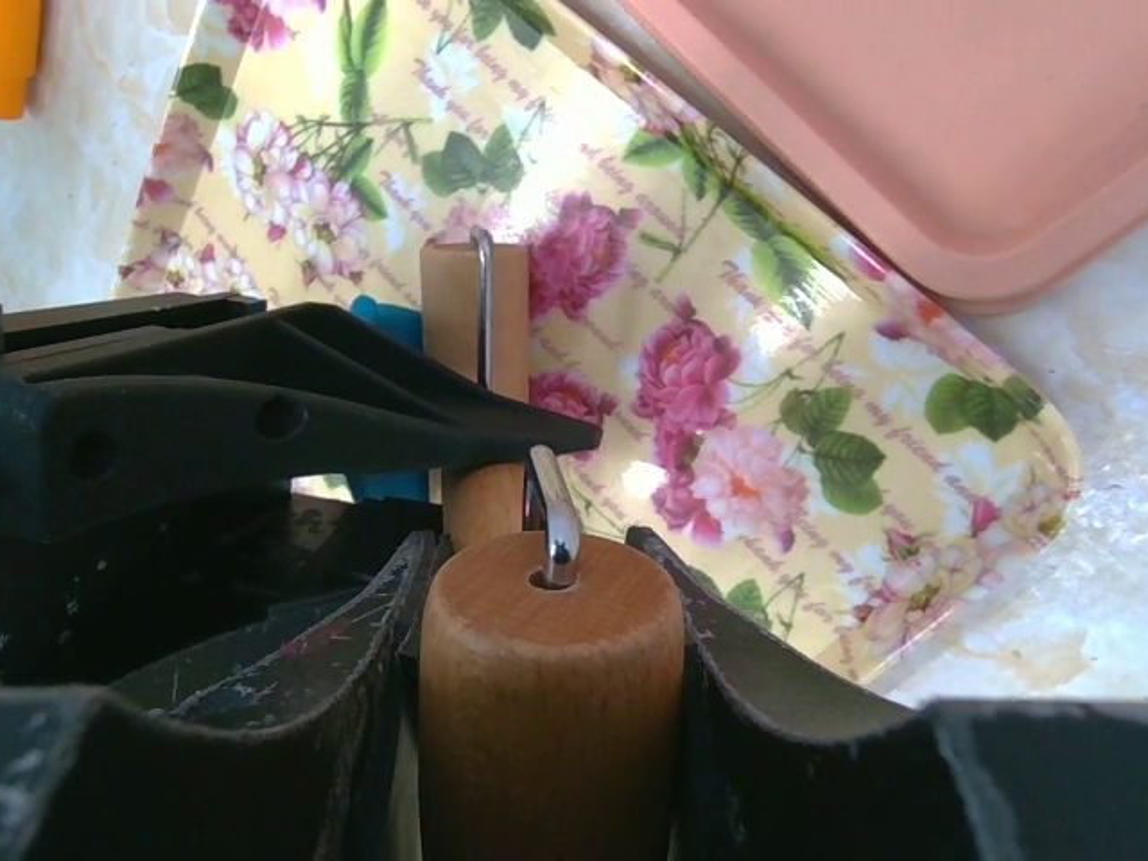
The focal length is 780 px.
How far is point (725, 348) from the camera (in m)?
0.212
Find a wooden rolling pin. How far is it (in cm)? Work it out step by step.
Position in the image: (553, 608)
Opposite edges: (420, 653), (682, 653)
Size in pixels = 682 - 420 = 262 px
True size ≈ 2.9 cm
Distance = focal length · true size / size in pixels = 780 · 2.9 / 262 = 8.6 cm
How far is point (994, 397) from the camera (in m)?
0.183
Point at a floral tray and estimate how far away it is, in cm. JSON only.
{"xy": [838, 452], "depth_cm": 20.4}
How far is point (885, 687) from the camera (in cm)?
21.4
